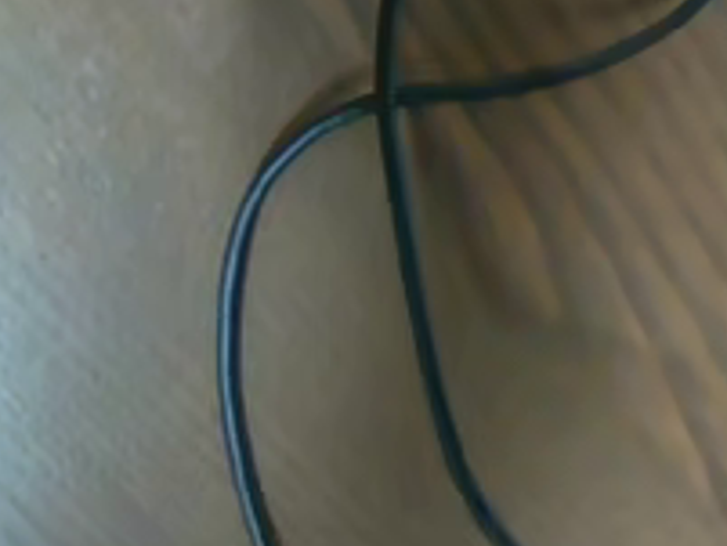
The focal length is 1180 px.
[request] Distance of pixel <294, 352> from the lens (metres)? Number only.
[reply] 0.289
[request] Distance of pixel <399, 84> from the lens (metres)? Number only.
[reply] 0.284
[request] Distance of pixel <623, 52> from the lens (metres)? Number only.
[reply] 0.291
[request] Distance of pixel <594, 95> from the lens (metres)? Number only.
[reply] 0.297
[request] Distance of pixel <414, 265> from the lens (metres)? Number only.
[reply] 0.293
